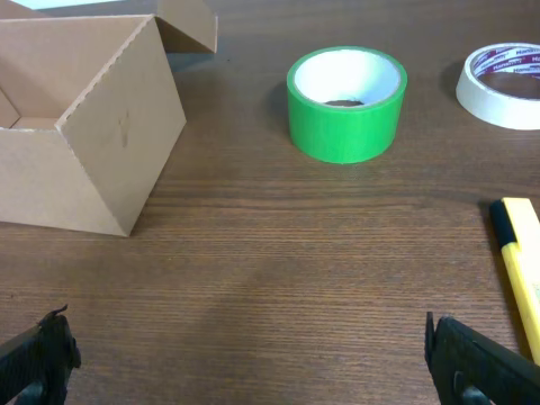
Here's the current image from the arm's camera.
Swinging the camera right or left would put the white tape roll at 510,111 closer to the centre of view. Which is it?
right
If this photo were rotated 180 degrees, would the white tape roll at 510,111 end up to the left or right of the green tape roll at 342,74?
left
